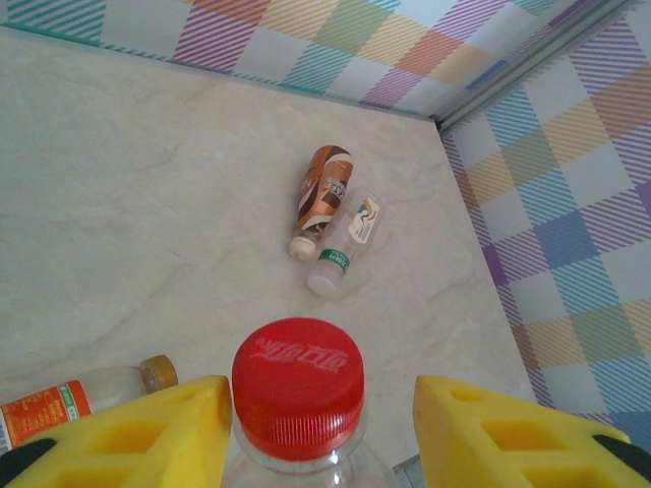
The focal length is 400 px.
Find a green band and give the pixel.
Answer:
(335, 258)

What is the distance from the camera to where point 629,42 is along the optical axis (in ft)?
2.108

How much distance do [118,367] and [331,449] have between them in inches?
13.62

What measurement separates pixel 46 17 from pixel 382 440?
63.1 centimetres

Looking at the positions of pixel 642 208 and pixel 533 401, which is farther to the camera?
pixel 533 401

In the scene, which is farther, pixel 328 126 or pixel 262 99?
pixel 328 126

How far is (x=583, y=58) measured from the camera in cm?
69.3

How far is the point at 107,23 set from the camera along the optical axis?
46.5 centimetres

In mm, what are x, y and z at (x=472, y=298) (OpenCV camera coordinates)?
(273, 95, 712)

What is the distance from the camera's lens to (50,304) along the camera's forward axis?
13.93 inches

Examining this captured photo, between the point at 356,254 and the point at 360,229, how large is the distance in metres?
0.034

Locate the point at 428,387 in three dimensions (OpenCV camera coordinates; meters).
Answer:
(0.023, 0.029, 0.082)

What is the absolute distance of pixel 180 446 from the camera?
62mm

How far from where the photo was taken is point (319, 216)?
0.518 metres

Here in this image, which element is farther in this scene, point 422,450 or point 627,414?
point 627,414

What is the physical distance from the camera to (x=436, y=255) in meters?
0.697

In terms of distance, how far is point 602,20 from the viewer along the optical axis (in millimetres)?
657

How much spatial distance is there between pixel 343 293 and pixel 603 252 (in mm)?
484
